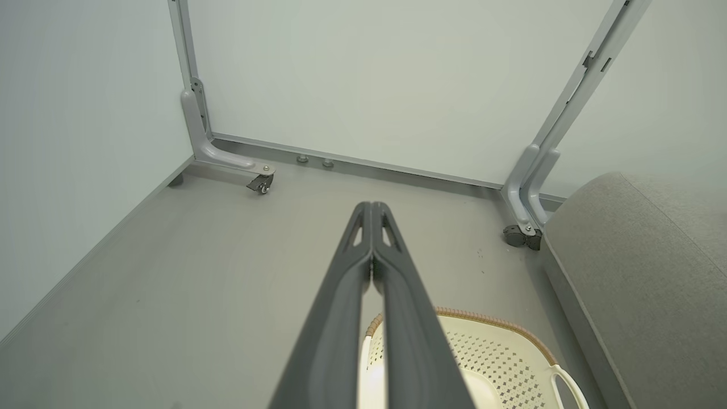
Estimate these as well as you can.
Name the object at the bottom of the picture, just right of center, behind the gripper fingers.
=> A cream plastic basket
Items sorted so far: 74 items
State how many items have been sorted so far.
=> So far, 74 items have been sorted.
Compute the depth of the spot at [230, 307] in camera coordinates. I need it in meters. Use a full sentence.
=> The camera is separated from the spot at [230, 307] by 0.537 m.
Quick check: how far is the spot at [255, 180] from the basket at pixel [494, 351], in meters? Use a full sentence.
=> Measured point to point, the spot at [255, 180] and the basket at pixel [494, 351] are 0.660 m apart.
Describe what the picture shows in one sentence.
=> A gripper's closed grey fingers point over a grey floor with a cream basket below, a grey upholstered piece on the right, and white panels on wheeled metal frames around the area.
depth of the spot at [610, 311]
I need it in meters. Use a full sentence.
=> The spot at [610, 311] sits 0.478 m from the camera.
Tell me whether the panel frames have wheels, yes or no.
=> Yes, the frames have wheels.
I want the one farther from the camera, the basket at pixel [494, 351] or the spot at [531, 314]. Use a full sentence.
=> Of the basket at pixel [494, 351] and the spot at [531, 314], the one farther from the camera is the spot at [531, 314].
